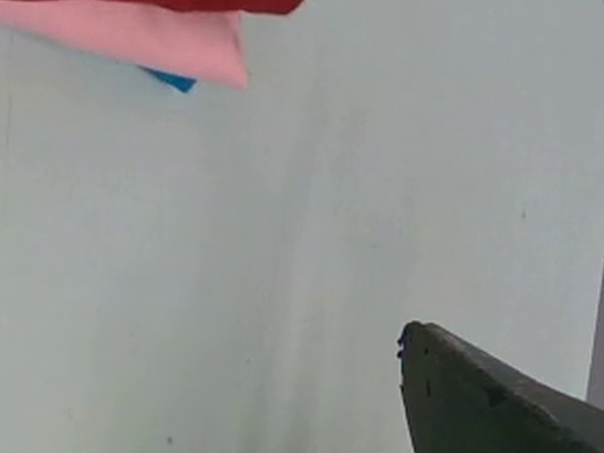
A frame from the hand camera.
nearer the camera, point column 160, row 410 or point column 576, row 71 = Point column 160, row 410.
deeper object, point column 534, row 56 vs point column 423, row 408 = Point column 534, row 56.
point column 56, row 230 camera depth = 376 millimeters.
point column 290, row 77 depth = 488 millimeters.
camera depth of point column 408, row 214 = 578 millimeters.
